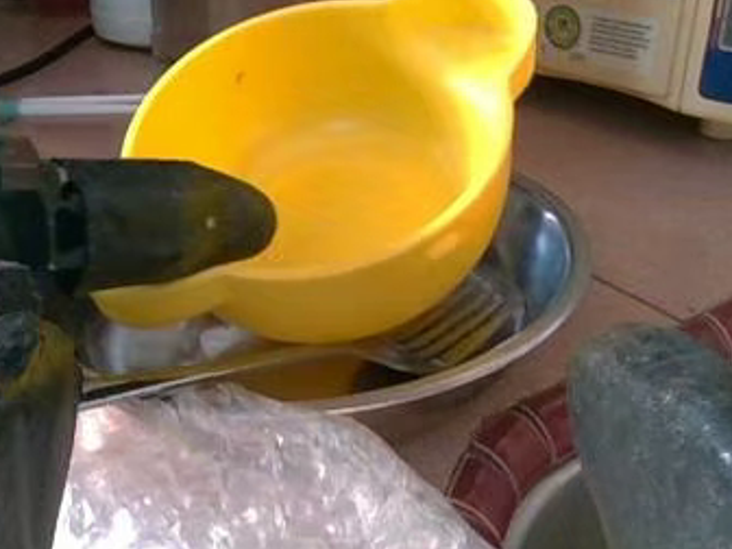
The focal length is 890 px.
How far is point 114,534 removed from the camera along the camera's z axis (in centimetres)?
14.7

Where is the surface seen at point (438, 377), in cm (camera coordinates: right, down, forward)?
(1.6, 2.4, 20.4)

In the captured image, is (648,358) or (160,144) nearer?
(648,358)

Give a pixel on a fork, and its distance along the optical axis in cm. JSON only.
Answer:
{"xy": [449, 325], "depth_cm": 24.7}

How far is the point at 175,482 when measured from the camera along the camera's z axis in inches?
6.14

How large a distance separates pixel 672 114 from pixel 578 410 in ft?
1.193

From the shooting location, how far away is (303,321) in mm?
219

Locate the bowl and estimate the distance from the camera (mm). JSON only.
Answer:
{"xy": [327, 155], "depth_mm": 283}

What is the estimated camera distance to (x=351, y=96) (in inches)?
11.14

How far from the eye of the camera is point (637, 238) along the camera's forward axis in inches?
12.81

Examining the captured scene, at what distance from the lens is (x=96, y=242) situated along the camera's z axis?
0.185 meters

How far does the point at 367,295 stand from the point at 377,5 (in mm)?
104

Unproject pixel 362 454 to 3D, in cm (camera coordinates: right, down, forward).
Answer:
(-0.1, 3.4, 16.3)

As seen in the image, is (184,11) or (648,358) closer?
(648,358)

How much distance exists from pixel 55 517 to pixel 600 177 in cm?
32.0

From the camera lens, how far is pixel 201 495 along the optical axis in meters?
0.153

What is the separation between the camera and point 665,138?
1.333ft

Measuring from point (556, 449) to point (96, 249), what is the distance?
0.131 metres

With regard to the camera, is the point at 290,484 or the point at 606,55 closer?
the point at 290,484
